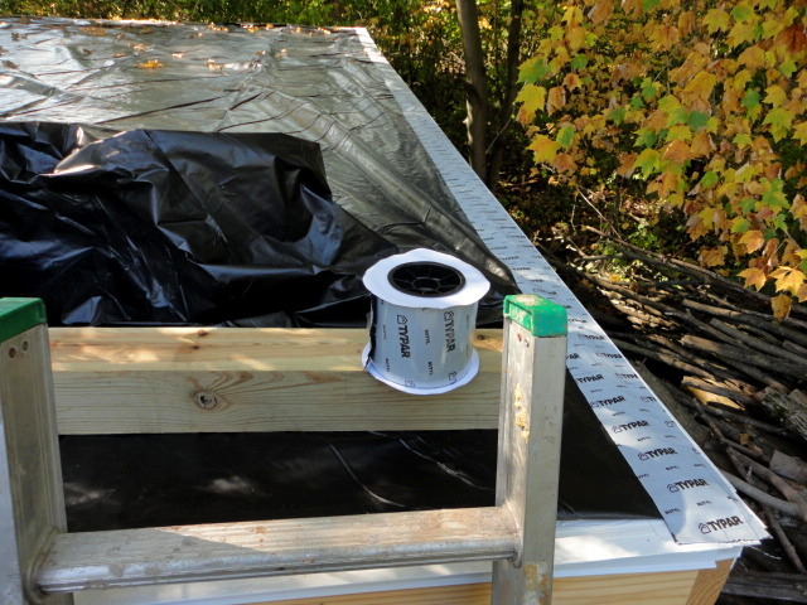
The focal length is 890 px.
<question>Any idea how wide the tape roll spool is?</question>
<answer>about 17.5 cm</answer>
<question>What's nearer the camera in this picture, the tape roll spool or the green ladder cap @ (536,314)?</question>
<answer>the green ladder cap</answer>
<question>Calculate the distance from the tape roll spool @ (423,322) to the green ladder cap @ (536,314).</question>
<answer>about 25.2 cm</answer>
